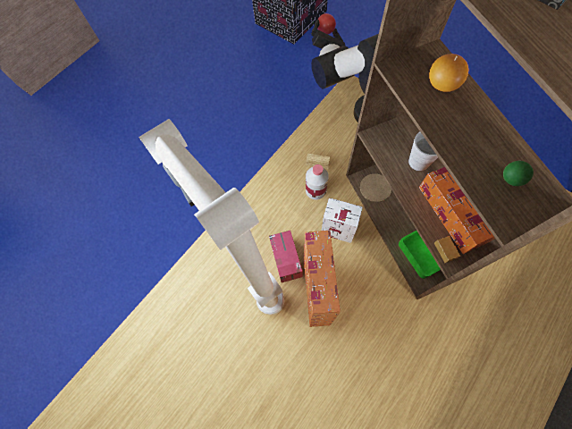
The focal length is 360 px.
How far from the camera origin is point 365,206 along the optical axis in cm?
113.8

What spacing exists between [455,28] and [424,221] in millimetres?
2105

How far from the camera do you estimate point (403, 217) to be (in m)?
1.12

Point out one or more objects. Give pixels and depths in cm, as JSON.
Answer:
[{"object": "coaster", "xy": [374, 188], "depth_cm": 115.6}, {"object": "block", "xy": [317, 160], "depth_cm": 117.9}, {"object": "tray", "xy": [418, 255], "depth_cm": 106.7}]

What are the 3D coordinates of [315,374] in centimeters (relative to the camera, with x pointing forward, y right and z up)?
(96.6, 8.0, -42.8)

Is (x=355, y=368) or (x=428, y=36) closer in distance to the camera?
(x=428, y=36)

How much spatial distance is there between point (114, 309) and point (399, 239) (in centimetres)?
140.4

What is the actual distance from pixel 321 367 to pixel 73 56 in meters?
2.50

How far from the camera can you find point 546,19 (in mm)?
441

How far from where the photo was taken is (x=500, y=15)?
0.45 m

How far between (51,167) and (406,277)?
2044 mm

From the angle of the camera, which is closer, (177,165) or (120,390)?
(177,165)

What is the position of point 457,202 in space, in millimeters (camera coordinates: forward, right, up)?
(796, 379, 27)

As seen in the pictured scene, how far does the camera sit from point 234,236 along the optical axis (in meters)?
0.48

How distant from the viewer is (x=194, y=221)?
6.272 feet

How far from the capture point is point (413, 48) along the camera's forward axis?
748 millimetres

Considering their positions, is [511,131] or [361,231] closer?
[511,131]

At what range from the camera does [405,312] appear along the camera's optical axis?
1.02m
